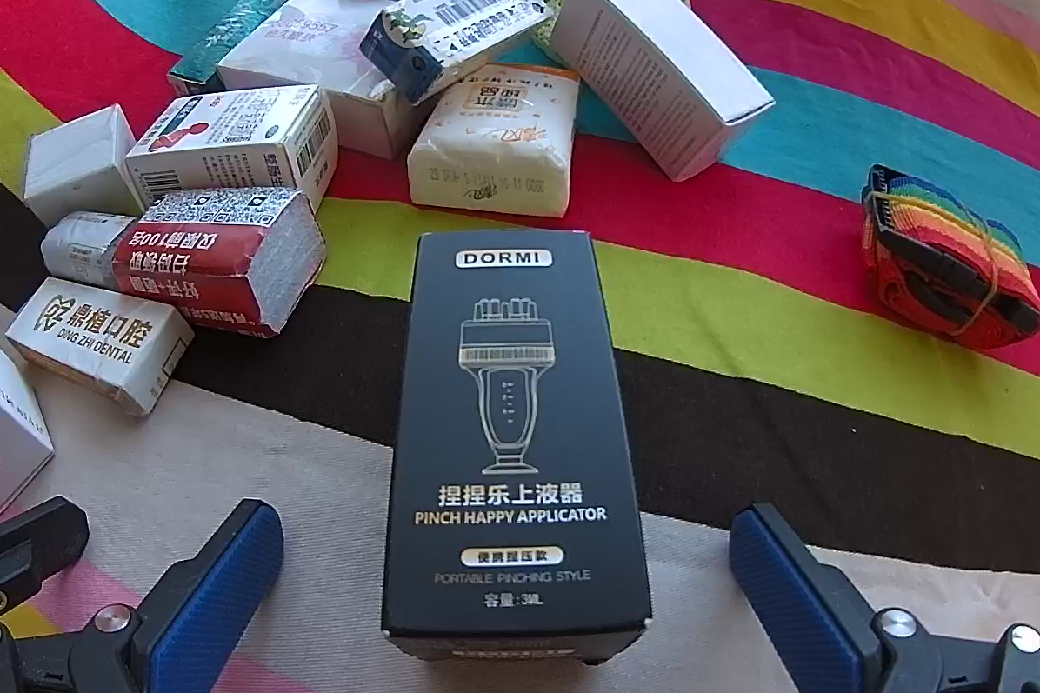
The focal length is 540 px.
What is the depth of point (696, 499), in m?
0.114
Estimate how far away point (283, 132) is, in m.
0.143
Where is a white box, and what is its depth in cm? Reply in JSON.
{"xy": [656, 64], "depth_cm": 15.8}
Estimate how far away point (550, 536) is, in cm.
7.2
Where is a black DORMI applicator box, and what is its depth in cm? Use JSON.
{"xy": [516, 547], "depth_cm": 7.1}
